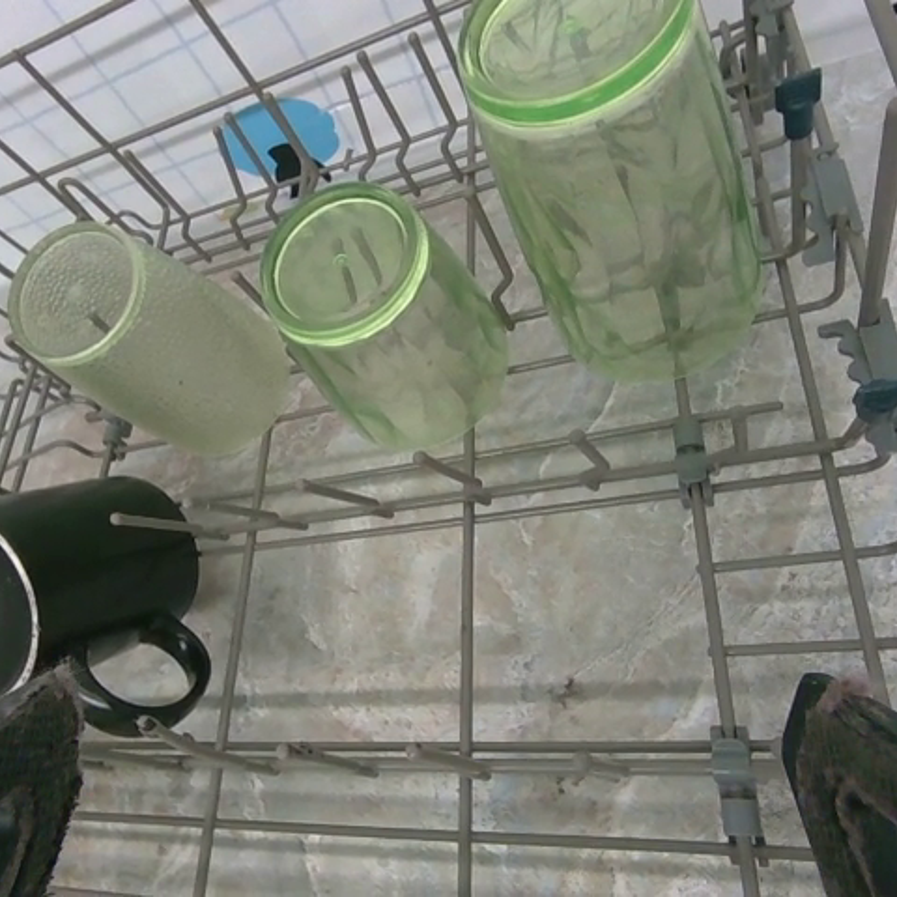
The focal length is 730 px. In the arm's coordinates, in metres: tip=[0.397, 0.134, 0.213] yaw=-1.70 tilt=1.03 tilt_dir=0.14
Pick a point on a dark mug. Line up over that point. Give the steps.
Dark mug: pixel (25, 595)
Going straight down, the gripper lands at: (666, 812)
Gap right in the image ≈ -0.196 m
Gap up in the image ≈ 0.067 m
Image right, in the arm's axes = (cos(yaw), sin(yaw)) = (cos(-1.70), sin(-1.70)) = (-0.129, -0.992)
Image up, in the arm's axes = (-sin(yaw), cos(yaw)) = (0.992, -0.129)
Move = gap right × image right + gap up × image up = -0.196 × (-0.129, -0.992) + 0.067 × (0.992, -0.129) = (0.092, 0.186) m
New position = tip + move = (0.397, 0.134) + (0.092, 0.186) = (0.489, 0.320) m
Length of the move = √(0.092² + 0.186²) = 0.208 m
Lined up before the move (within 0.02 m)? 0.208 ≥ 0.02, so no
